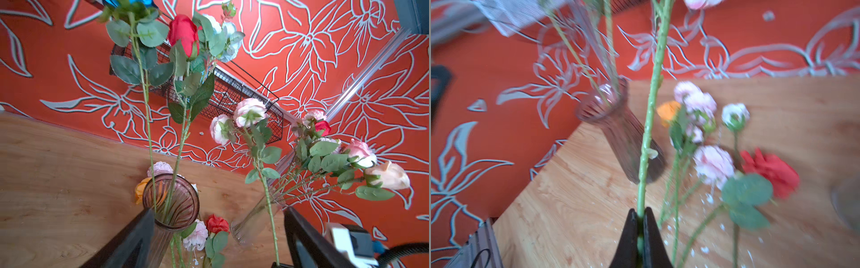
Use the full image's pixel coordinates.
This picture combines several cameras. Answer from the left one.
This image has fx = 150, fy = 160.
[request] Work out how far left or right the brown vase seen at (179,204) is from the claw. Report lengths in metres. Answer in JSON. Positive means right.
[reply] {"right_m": -0.071}
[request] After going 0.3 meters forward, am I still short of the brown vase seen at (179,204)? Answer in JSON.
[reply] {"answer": false}
